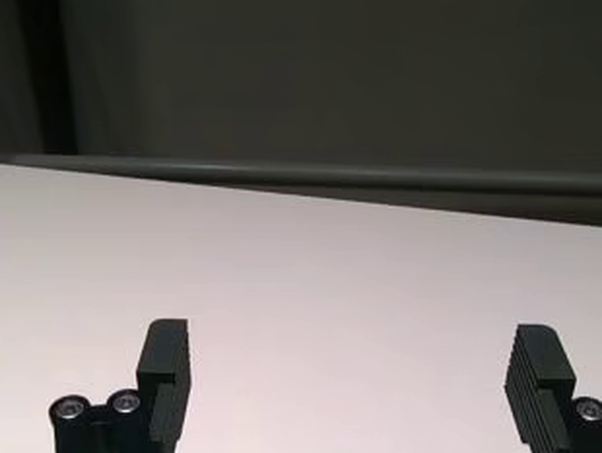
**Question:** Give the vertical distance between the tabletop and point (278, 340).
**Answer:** 0.000 m

